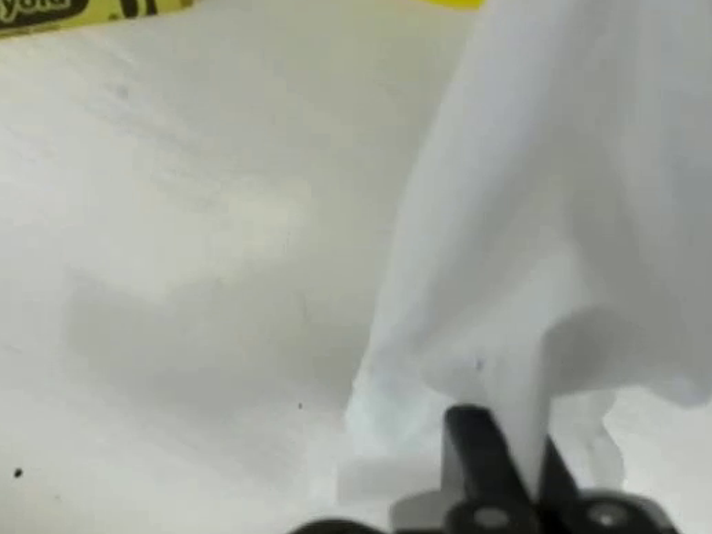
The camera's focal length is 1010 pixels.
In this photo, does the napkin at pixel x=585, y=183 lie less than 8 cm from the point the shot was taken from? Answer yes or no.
No.
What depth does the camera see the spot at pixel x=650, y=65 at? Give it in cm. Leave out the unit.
14.9
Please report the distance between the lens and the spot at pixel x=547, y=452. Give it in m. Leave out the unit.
0.148
